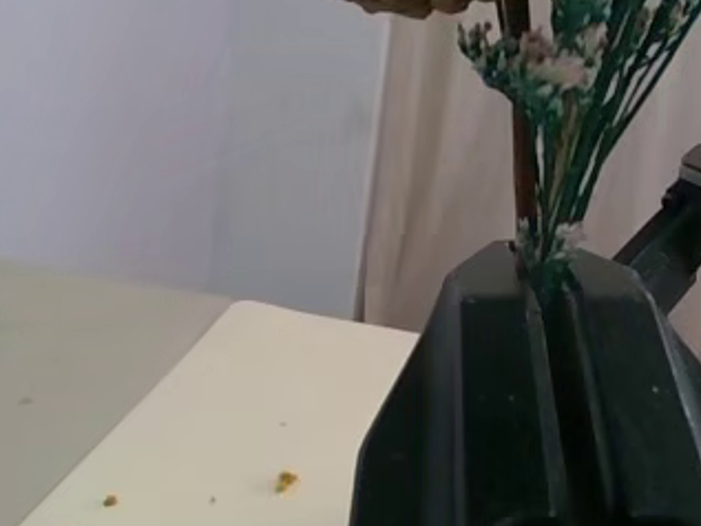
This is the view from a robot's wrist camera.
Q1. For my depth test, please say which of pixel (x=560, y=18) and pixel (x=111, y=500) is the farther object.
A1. pixel (x=111, y=500)

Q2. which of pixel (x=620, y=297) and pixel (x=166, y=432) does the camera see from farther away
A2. pixel (x=166, y=432)

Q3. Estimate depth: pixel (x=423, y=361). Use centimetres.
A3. 7.5

